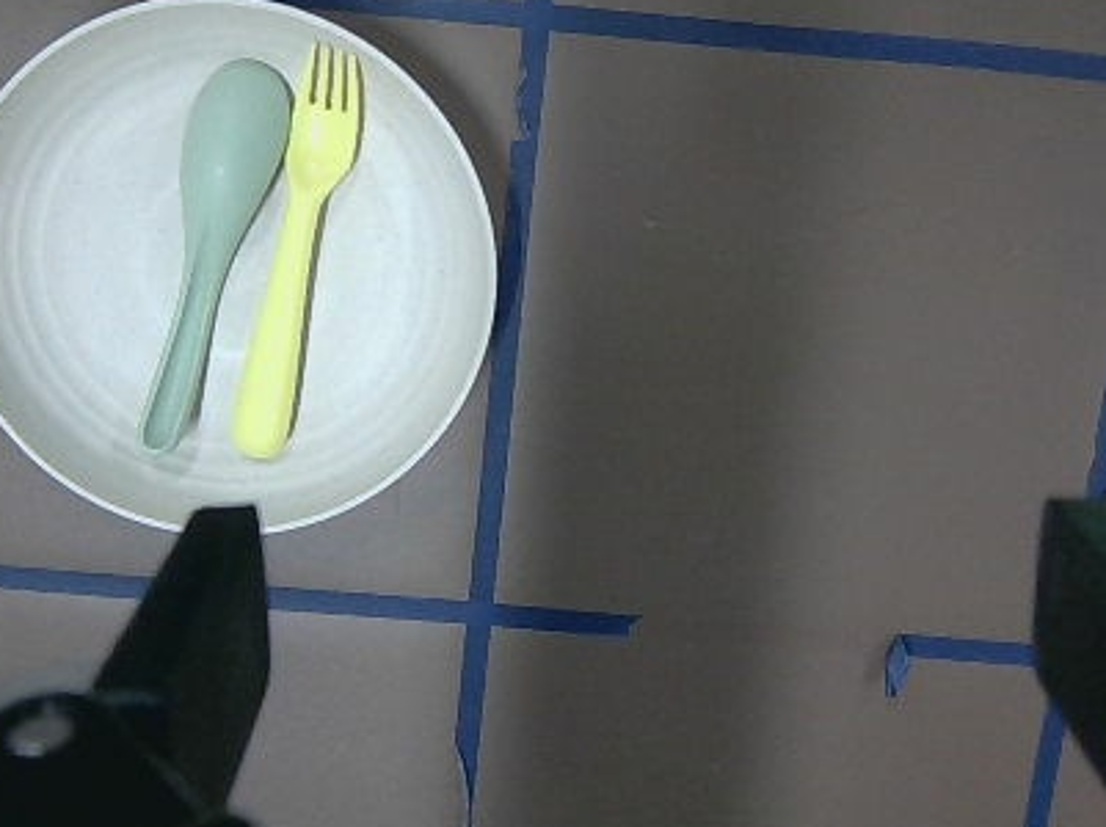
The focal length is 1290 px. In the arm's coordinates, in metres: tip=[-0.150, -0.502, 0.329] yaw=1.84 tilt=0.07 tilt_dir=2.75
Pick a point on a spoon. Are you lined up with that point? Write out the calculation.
Spoon: pixel (235, 139)
Going straight down, the gripper lands at: (570, 192)
Error right in the picture ≈ -0.122 m
Error up in the picture ≈ 0.023 m
Picture right, in the arm's axes = (cos(yaw), sin(yaw)) = (cos(1.84), sin(1.84)) = (-0.266, 0.964)
Picture up, in the arm's axes = (-sin(yaw), cos(yaw)) = (-0.964, -0.266)
Move = error right * picture right + error up * picture up = -0.122 * (-0.266, 0.964) + 0.023 * (-0.964, -0.266) = (0.010, -0.124) m
Target = tip + move = (-0.150, -0.502) + (0.010, -0.124) = (-0.140, -0.626) m
Distance to move = sqrt(0.010^2 + (-0.124)^2) = 0.124 m
Lined up (within 0.02 m)? 0.124 >= 0.02, so no
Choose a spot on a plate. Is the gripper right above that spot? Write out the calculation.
Plate: pixel (64, 213)
Going straight down, the gripper lands at: (570, 192)
Error right in the picture ≈ -0.190 m
Error up in the picture ≈ -0.005 m
Picture right, in the arm's axes = (cos(yaw), sin(yaw)) = (cos(1.84), sin(1.84)) = (-0.266, 0.964)
Picture up, in the arm's axes = (-sin(yaw), cos(yaw)) = (-0.964, -0.266)
Move = error right * picture right + error up * picture up = -0.190 * (-0.266, 0.964) + (-0.005) * (-0.964, -0.266) = (0.055, -0.182) m
Target = tip + move = (-0.150, -0.502) + (0.055, -0.182) = (-0.095, -0.684) m
Distance to move = sqrt(0.055^2 + (-0.182)^2) = 0.190 m
Lined up (within 0.02 m)? 0.190 >= 0.02, so no
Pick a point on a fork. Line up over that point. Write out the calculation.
Fork: pixel (326, 106)
Going straight down, the gripper lands at: (570, 192)
Error right in the picture ≈ -0.088 m
Error up in the picture ≈ 0.036 m
Picture right, in the arm's axes = (cos(yaw), sin(yaw)) = (cos(1.84), sin(1.84)) = (-0.266, 0.964)
Picture up, in the arm's axes = (-sin(yaw), cos(yaw)) = (-0.964, -0.266)
Move = error right * picture right + error up * picture up = -0.088 * (-0.266, 0.964) + 0.036 * (-0.964, -0.266) = (-0.011, -0.094) m
Target = tip + move = (-0.150, -0.502) + (-0.011, -0.094) = (-0.161, -0.596) m
Distance to move = sqrt((-0.011)^2 + (-0.094)^2) = 0.095 m
Lined up before moving (within 0.02 m)? 0.095 >= 0.02, so no
